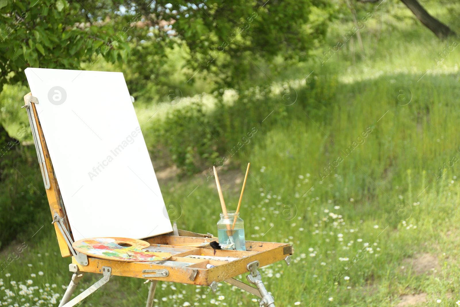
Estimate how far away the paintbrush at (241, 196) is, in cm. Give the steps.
Edge pixels: (250, 163), (232, 229)
Real span across the line of sight ~ 35.0 cm
Span in pixels = sqrt((250 - 232)**2 + (229 - 163)**2) = 68 px
Focal length ~ 820 px
Depth = focal length * real span / span in pixels = 820 * 35.0 / 68 = 422.1 cm
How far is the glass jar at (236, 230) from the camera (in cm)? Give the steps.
Edge pixels: (229, 210), (232, 249)
Real span across the line of sight ~ 20.0 cm
Span in pixels = sqrt((232 - 229)**2 + (249 - 210)**2) = 39 px
Depth = focal length * real span / span in pixels = 820 * 20.0 / 39 = 420.5 cm
